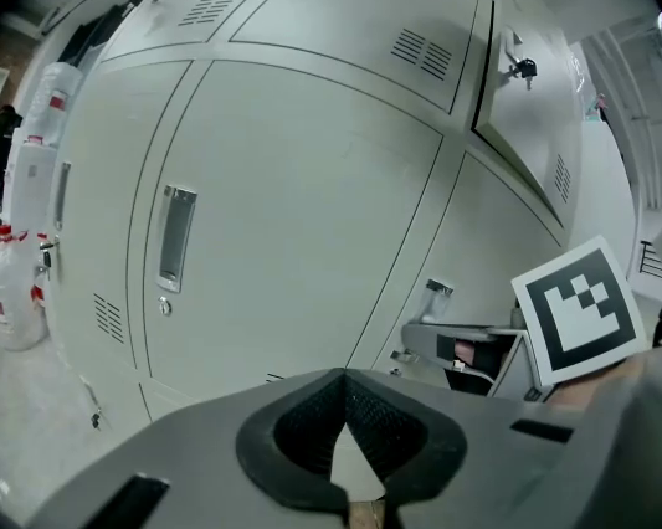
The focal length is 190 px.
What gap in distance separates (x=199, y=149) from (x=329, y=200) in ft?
0.44

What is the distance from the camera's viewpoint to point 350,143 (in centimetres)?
15.3

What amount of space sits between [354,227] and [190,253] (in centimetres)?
16.1

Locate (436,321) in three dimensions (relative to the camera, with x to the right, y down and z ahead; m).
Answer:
(0.122, 0.065, 0.192)

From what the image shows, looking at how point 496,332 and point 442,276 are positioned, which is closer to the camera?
point 496,332

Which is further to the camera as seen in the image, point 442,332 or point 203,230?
point 203,230

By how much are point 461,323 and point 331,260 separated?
181 mm

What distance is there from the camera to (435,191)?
0.16 metres

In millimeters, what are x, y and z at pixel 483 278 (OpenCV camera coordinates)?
(184, 15, 185)

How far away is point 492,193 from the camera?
0.545 ft

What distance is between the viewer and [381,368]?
0.20m

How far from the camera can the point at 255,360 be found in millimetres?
190

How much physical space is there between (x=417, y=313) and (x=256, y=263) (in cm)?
17.4

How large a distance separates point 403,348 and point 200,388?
0.27m

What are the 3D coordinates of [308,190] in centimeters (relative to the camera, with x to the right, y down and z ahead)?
(-2.0, -6.5, 16.0)

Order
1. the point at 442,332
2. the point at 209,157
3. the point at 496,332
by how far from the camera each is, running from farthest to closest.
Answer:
1. the point at 209,157
2. the point at 442,332
3. the point at 496,332

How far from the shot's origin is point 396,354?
0.649ft

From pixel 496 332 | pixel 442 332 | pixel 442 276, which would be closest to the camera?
pixel 496 332

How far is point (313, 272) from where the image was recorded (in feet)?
0.57

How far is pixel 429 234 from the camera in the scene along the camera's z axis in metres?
0.17

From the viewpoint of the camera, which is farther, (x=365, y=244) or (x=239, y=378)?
(x=239, y=378)

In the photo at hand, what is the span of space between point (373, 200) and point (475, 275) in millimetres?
149

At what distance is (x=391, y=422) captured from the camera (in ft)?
0.18
